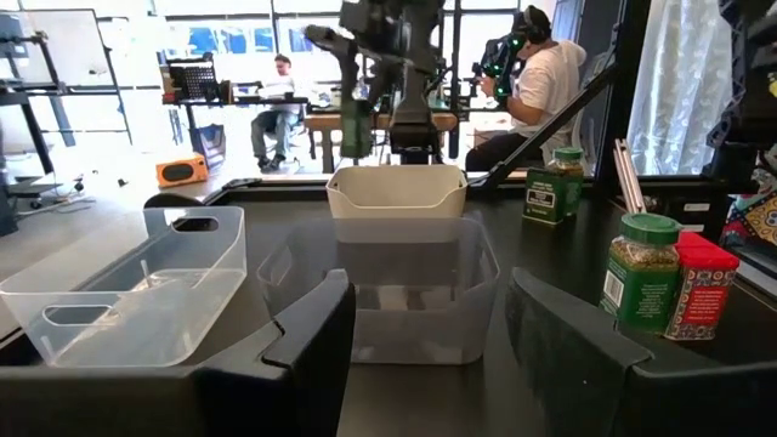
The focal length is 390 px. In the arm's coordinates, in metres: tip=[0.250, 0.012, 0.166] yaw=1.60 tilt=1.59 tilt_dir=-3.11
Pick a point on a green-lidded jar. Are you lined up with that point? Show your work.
Green-lidded jar: pixel (644, 265)
Going straight down, the gripper lands: below the picture
Error right in the picture ≈ 0.213 m
Error up in the picture ≈ 0.225 m
Picture right, in the arm's axes = (cos(yaw), sin(yaw)) = (cos(1.60), sin(1.60)) = (-0.029, 1.000)
Picture up, in the arm's axes = (-sin(yaw), cos(yaw)) = (-1.000, -0.029)
Move = error right × picture right + error up × picture up = 0.213 × (-0.029, 1.000) + 0.225 × (-1.000, -0.029) = (-0.231, 0.206) m
Target = tip + move = (0.250, 0.012) + (-0.231, 0.206) = (0.019, 0.218) m
Distance to move = √((-0.231)² + 0.206²) = 0.310 m
Lined up (within 0.02 m)? 0.310 ≥ 0.02, so no
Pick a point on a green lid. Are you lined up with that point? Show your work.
Green lid: pixel (646, 228)
Going straight down, the gripper lands: below the picture
Error right in the picture ≈ 0.214 m
Error up in the picture ≈ 0.232 m
Picture right, in the arm's axes = (cos(yaw), sin(yaw)) = (cos(1.60), sin(1.60)) = (-0.029, 1.000)
Picture up, in the arm's axes = (-sin(yaw), cos(yaw)) = (-1.000, -0.029)
Move = error right × picture right + error up × picture up = 0.214 × (-0.029, 1.000) + 0.232 × (-1.000, -0.029) = (-0.238, 0.207) m
Target = tip + move = (0.250, 0.012) + (-0.238, 0.207) = (0.012, 0.219) m
Distance to move = √((-0.238)² + 0.207²) = 0.315 m
Lined up (within 0.02 m)? 0.315 ≥ 0.02, so no
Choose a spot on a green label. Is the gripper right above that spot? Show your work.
Green label: pixel (637, 295)
Going straight down, the gripper lands: below the picture
Error right in the picture ≈ 0.213 m
Error up in the picture ≈ 0.225 m
Picture right, in the arm's axes = (cos(yaw), sin(yaw)) = (cos(1.60), sin(1.60)) = (-0.029, 1.000)
Picture up, in the arm's axes = (-sin(yaw), cos(yaw)) = (-1.000, -0.029)
Move = error right × picture right + error up × picture up = 0.213 × (-0.029, 1.000) + 0.225 × (-1.000, -0.029) = (-0.231, 0.206) m
Target = tip + move = (0.250, 0.012) + (-0.231, 0.206) = (0.019, 0.218) m
Distance to move = √((-0.231)² + 0.206²) = 0.310 m
Lined up (within 0.02 m)? 0.310 ≥ 0.02, so no
